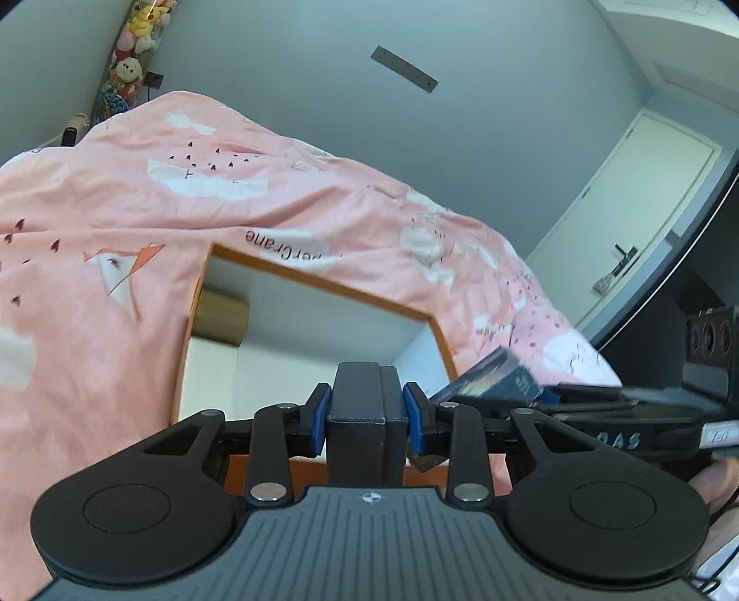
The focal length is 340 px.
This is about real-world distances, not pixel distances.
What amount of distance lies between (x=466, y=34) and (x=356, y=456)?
2024mm

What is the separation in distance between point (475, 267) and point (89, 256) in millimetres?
996

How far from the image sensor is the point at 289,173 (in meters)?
0.608

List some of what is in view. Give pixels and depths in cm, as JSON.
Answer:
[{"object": "flat white box", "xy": [208, 365], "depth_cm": 31.3}, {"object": "open orange box", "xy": [321, 283], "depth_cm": 37.2}, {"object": "white door", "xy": [647, 208], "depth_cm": 166.3}, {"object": "dark grey box", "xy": [365, 393], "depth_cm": 13.2}]

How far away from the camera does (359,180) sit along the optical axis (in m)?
0.950

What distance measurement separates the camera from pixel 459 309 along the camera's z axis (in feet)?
2.517

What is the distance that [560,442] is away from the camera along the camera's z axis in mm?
79

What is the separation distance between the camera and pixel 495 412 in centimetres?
16.7

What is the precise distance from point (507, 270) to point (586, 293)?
1169mm

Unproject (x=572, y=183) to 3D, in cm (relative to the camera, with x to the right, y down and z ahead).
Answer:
(145.0, -94.6, 209.1)

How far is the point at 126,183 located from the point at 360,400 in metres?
0.435

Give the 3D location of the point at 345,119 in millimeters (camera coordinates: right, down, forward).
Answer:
(-145, -1005, 1595)

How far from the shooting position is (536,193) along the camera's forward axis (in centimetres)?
210.7

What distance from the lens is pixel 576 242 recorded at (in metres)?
2.113

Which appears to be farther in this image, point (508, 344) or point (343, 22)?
point (343, 22)

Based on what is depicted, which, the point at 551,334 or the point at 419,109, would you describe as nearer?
the point at 551,334

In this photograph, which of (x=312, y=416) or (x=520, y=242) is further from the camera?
(x=520, y=242)

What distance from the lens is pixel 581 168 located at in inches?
79.26
